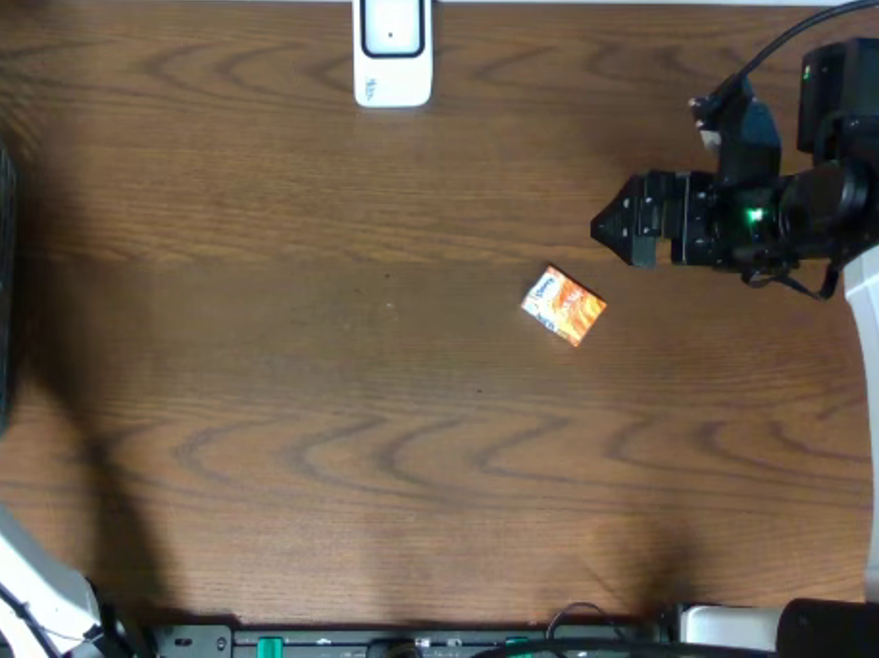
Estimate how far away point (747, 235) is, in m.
0.586
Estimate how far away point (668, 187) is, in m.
0.624
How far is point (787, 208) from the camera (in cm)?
55.3
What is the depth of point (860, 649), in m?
0.415
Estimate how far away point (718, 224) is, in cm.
60.6
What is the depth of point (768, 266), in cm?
63.3
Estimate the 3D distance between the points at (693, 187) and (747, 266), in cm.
7.3
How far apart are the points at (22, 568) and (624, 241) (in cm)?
49.2
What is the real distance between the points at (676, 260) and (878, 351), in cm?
17.2
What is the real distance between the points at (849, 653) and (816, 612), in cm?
3.4
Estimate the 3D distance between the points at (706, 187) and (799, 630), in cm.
29.2
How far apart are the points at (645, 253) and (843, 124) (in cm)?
15.5
